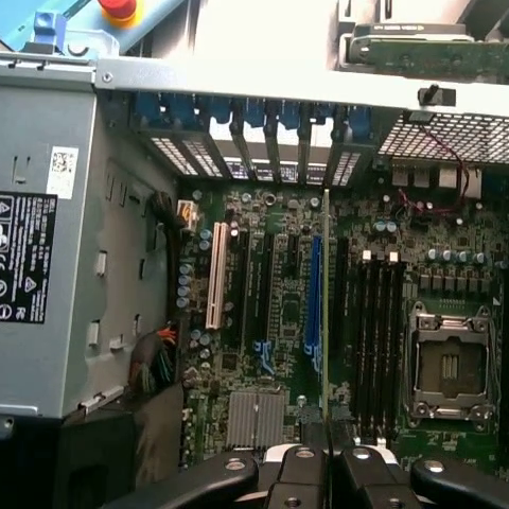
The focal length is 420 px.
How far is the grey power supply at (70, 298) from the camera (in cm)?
21.2
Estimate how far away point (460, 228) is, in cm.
35.9
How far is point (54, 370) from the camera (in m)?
0.200
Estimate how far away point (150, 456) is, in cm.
25.3
